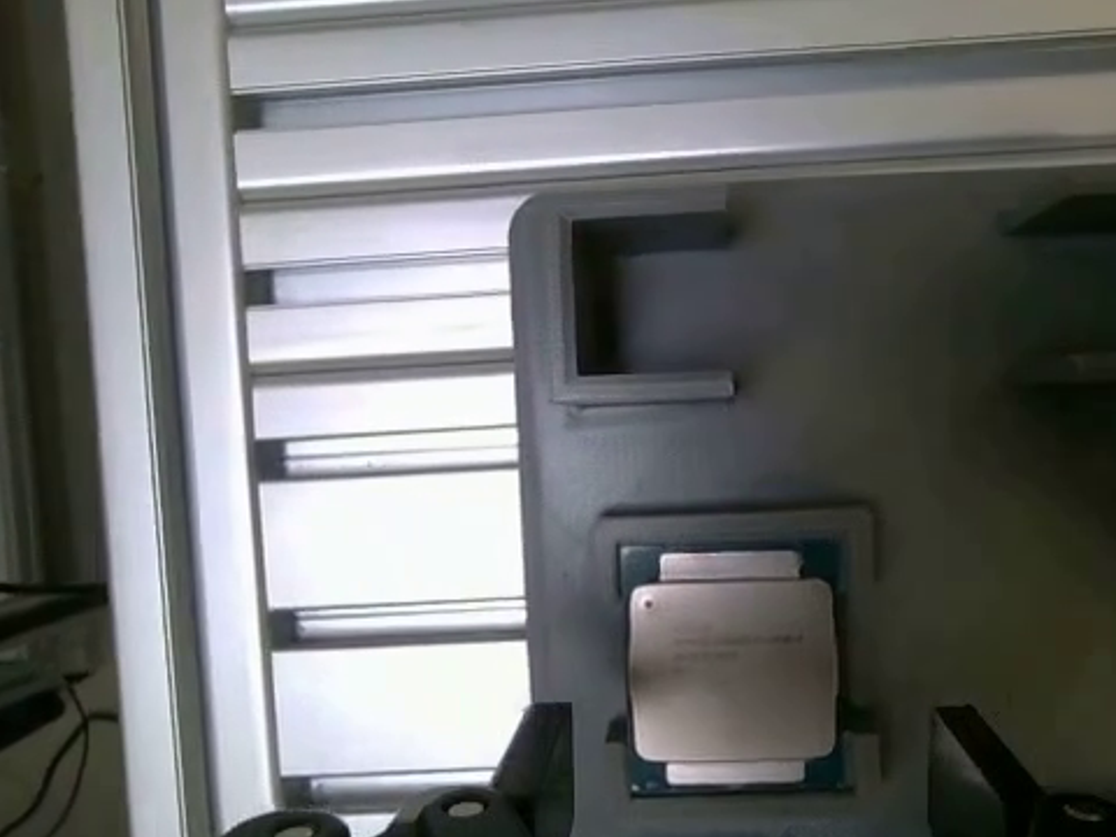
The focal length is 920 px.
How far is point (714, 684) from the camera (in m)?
0.183
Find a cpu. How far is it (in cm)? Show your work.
Pixel: (731, 677)
Edge pixels: (732, 549), (732, 787)
Apparent size = 787 - 549 = 238 px
Physical size ≈ 4.9 cm
Distance = focal length · physical size / apparent size = 920 · 4.9 / 238 = 18.9 cm
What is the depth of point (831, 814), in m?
0.189
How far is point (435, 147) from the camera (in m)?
0.203
